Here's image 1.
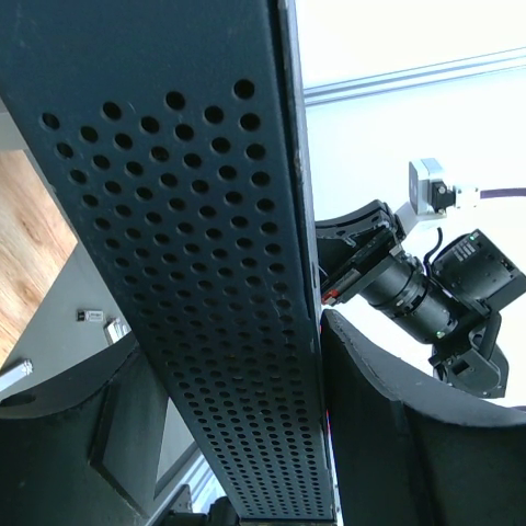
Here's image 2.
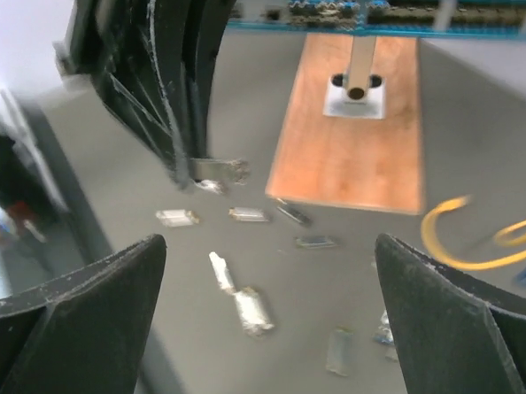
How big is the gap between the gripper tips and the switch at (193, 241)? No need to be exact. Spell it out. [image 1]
seven centimetres
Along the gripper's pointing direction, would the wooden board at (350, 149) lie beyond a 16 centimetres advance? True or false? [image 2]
true
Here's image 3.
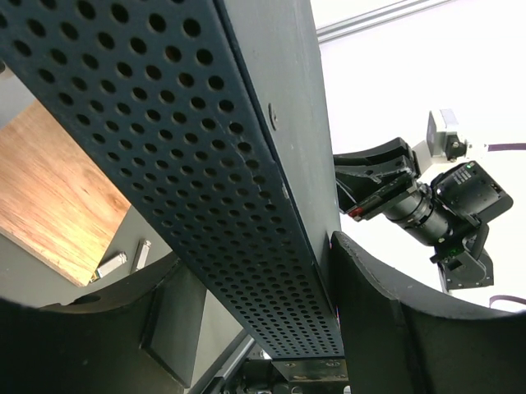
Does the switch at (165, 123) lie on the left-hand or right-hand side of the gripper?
left
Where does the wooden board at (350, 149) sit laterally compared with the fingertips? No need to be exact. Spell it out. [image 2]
right twelve centimetres
